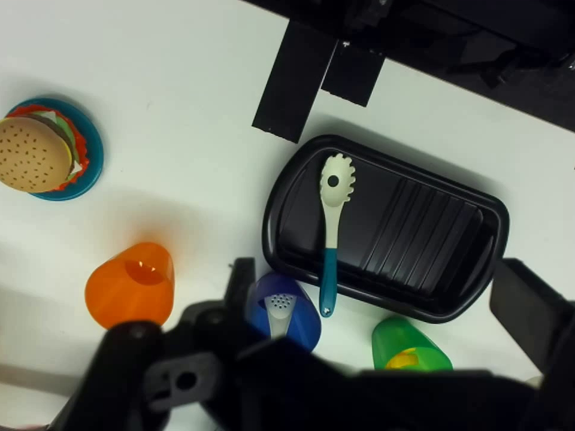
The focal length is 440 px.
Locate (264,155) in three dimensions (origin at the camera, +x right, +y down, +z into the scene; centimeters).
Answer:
(-2.4, -6.2, 45.0)

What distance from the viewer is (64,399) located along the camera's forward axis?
1.689ft

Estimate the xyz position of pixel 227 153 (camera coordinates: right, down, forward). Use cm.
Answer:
(-6.1, -6.3, 44.7)

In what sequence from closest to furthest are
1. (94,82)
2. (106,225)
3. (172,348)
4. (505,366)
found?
(172,348), (94,82), (106,225), (505,366)

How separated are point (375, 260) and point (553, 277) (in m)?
0.21

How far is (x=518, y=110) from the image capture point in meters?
0.45

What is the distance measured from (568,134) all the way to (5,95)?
0.57m

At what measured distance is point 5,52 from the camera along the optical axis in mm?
409

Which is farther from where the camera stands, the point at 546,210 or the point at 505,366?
the point at 505,366

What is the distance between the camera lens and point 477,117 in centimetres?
45.3

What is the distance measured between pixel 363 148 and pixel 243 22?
16.6 centimetres

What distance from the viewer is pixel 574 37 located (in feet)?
1.40

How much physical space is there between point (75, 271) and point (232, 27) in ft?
0.99

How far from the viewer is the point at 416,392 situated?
0.09 m

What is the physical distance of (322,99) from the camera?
439 mm

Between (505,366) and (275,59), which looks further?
(505,366)

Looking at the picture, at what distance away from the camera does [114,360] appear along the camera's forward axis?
0.320ft

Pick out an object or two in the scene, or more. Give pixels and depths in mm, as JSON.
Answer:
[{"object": "toy burger", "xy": [27, 155], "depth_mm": 378}, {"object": "blue cup", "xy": [303, 321], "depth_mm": 429}, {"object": "black ribbed tray", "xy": [411, 234], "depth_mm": 482}, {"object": "green cup", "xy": [399, 338], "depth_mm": 458}, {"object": "orange cup", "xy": [123, 293], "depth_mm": 451}, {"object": "pale perforated utensil", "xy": [280, 308], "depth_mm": 426}]
